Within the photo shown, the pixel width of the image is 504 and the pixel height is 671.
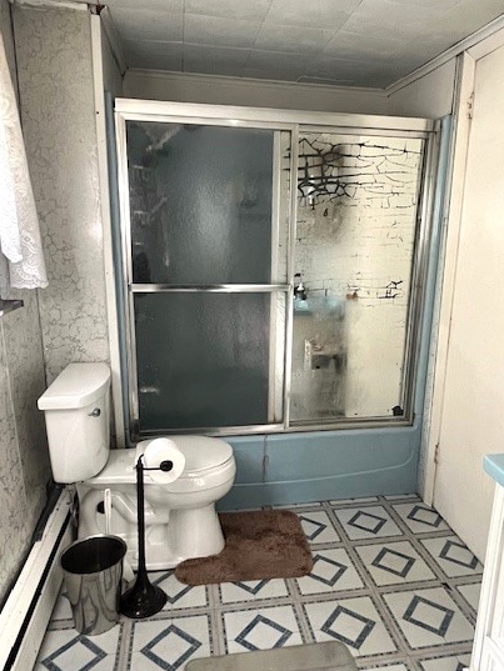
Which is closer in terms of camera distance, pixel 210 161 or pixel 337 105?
pixel 210 161

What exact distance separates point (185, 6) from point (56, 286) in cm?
118

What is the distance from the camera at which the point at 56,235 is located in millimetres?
2040

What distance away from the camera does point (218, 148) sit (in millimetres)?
2194

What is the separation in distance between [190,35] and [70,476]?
188 centimetres

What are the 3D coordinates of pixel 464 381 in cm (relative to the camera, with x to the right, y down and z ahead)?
(95, 21, 214)

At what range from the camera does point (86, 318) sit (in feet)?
6.97

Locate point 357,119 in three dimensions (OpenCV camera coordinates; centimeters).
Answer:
(48, -99, 225)

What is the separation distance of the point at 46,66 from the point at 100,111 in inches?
9.5

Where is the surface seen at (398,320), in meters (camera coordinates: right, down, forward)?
(0.77, -0.08, 2.54)

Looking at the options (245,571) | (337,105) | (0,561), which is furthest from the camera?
(337,105)

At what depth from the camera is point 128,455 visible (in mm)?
2096

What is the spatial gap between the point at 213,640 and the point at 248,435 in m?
0.95

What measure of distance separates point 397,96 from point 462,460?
2009 mm

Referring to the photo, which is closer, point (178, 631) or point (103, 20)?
point (178, 631)

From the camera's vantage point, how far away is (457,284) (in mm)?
2205

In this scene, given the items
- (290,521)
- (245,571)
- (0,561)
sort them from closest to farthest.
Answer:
1. (0,561)
2. (245,571)
3. (290,521)

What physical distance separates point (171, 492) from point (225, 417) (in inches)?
24.0

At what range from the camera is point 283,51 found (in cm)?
230

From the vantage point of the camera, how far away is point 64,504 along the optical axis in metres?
1.99

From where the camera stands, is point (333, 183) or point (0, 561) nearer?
point (0, 561)

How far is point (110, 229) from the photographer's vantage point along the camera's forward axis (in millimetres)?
2088

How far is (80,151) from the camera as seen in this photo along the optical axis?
200 centimetres
